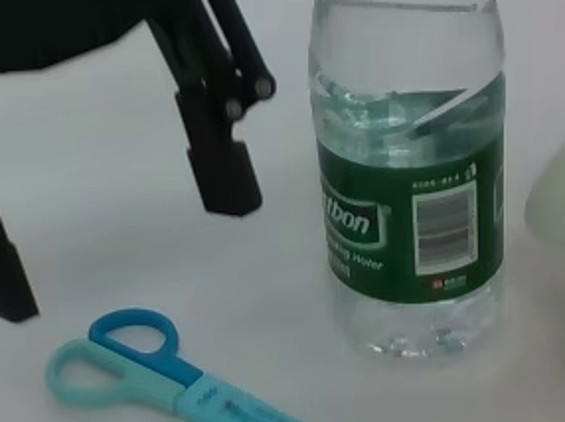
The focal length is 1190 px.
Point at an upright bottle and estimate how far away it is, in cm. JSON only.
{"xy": [407, 93], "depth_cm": 35.3}
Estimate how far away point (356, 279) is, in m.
0.399
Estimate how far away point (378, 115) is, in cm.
35.8
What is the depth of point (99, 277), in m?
0.478
